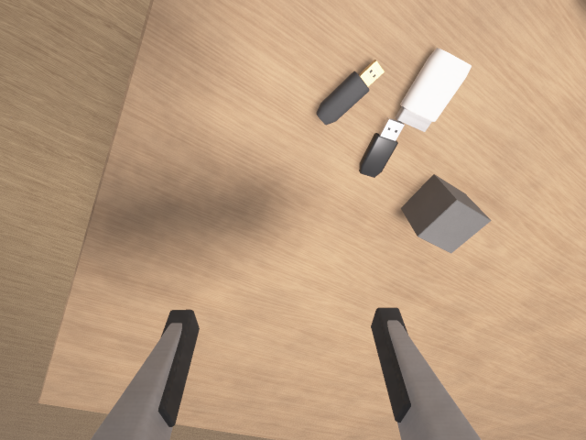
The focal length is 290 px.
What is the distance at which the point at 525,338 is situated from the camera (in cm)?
38.0

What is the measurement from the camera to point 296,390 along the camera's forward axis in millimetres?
441

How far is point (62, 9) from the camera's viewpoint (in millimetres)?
736

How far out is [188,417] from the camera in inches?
18.96

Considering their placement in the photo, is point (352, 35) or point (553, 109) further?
point (553, 109)

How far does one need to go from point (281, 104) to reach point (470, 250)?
22.2 centimetres

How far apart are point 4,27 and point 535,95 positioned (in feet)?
3.737

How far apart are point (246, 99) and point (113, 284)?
0.221 metres

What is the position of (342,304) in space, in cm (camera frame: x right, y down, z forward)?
(5.4, 9.2, 31.8)

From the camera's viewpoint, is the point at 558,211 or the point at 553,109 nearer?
the point at 553,109

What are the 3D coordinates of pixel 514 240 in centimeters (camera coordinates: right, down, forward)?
(20.5, 1.9, 27.1)

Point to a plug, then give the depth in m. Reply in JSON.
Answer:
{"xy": [380, 148], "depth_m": 0.202}

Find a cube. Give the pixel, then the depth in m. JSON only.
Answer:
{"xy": [443, 214], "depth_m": 0.202}

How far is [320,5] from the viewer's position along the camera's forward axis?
15.7 cm

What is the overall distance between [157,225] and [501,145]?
27.1cm

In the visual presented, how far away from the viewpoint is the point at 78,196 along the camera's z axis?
106.2cm

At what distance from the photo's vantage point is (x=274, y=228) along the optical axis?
24.9cm

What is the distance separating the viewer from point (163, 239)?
0.822 feet

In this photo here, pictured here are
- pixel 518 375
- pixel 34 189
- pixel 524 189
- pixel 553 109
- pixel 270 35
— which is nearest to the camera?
pixel 270 35
